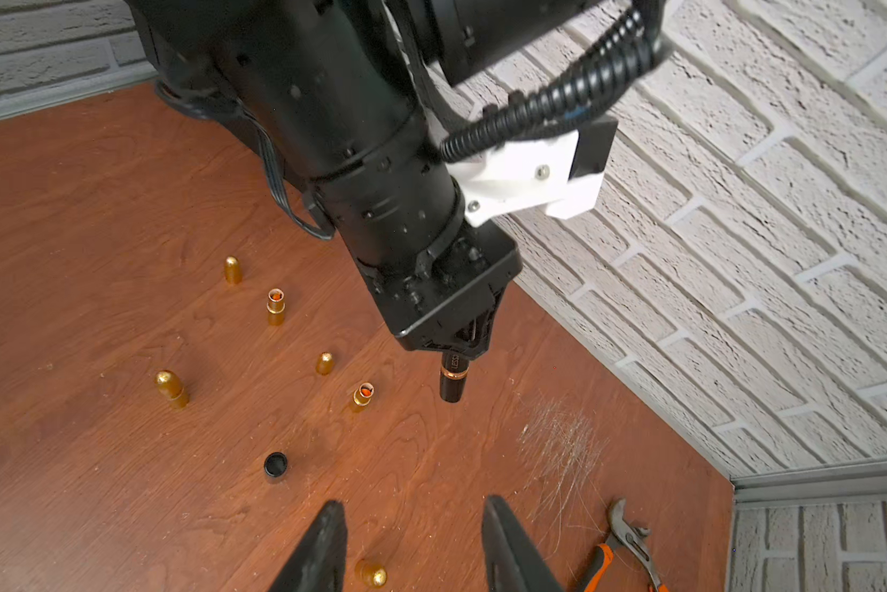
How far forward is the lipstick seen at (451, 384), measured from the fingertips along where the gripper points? The lipstick seen at (451, 384) is 161 millimeters ahead.
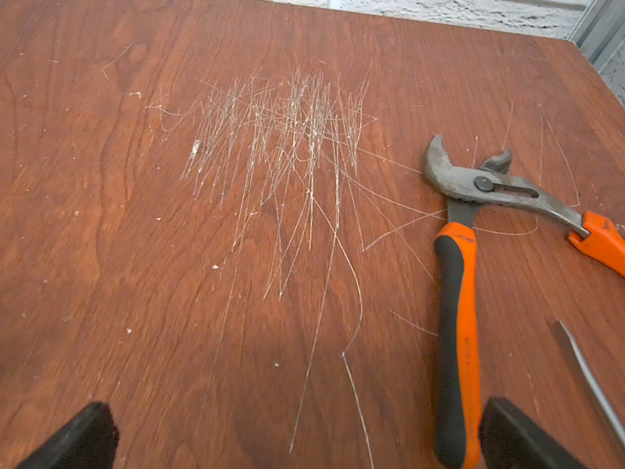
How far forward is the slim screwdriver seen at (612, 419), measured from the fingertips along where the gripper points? The slim screwdriver seen at (612, 419) is 46 millimeters ahead.
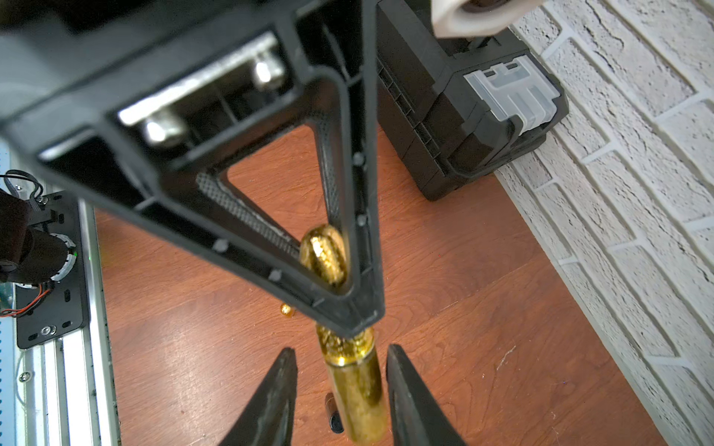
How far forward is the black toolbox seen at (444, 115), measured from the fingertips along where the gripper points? The black toolbox seen at (444, 115) is 324 millimeters ahead.
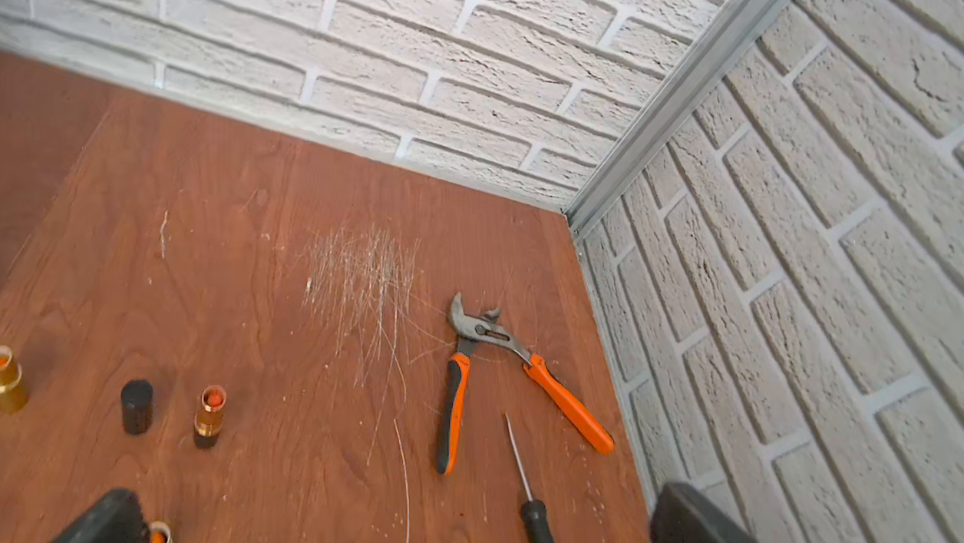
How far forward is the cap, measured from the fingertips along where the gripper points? The cap is 200 millimeters ahead.
